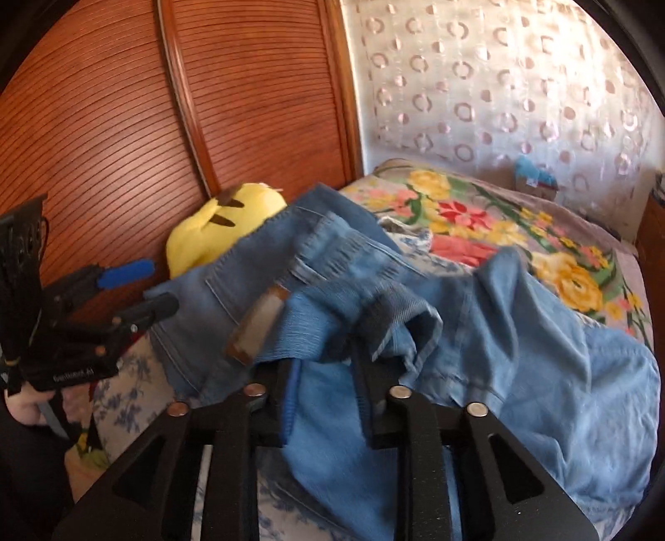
Between point [397, 400] and point [355, 227], what's closest to the camera?
=> It looks like point [397, 400] is nearer.
For my depth test, please say which of point [199, 432] and point [231, 316] is the farther object.
=> Looks like point [231, 316].
Relative to the camera, is point [287, 101] nearer than point [447, 90]?
=> yes
If I'm looking through this camera, how far away is point [349, 154]? Use cm.
=> Point [349, 154] sits about 116.2 centimetres away.
dist point [349, 154] to point [397, 400]? Use cm.
=> Somewhere around 126.6 centimetres.
How far apart are point [287, 101] and point [355, 227] in real space, point to point? Use cm.
=> Straight line: 80.2 centimetres.
